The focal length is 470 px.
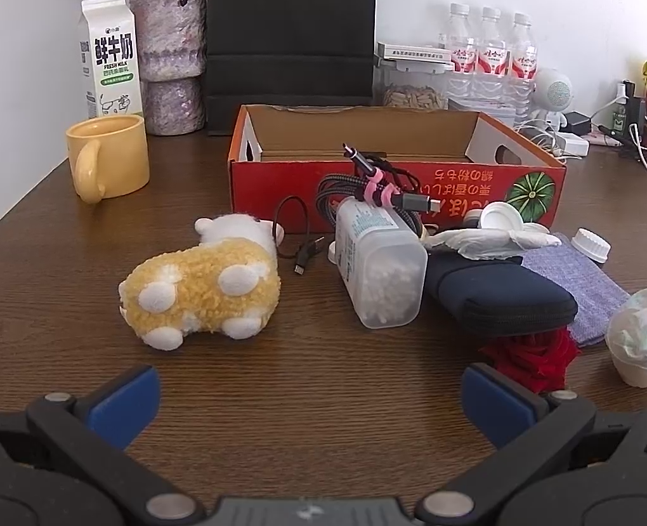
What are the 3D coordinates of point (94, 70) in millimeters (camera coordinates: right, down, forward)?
(-328, -277, 584)

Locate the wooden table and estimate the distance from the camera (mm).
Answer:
(314, 399), 266 mm

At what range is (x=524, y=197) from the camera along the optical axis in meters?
0.439

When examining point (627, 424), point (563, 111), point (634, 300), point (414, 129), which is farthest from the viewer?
point (563, 111)

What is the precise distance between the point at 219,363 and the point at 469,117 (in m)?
0.505

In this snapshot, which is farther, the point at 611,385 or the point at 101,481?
the point at 611,385

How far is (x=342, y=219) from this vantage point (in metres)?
0.341

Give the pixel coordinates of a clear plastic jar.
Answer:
[378, 266]

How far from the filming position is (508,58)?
2.461 ft

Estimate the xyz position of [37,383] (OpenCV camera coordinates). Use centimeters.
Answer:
(-18.2, 7.8, 25.6)

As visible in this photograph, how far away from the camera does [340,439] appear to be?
0.241 meters

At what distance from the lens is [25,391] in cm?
24.9

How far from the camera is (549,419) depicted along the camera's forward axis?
0.084 meters

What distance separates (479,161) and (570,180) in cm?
14.9

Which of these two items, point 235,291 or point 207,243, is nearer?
point 235,291

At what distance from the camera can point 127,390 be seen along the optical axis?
0.112 meters

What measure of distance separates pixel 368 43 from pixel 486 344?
536 millimetres

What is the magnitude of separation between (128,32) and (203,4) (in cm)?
12.5

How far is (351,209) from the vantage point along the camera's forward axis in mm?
338
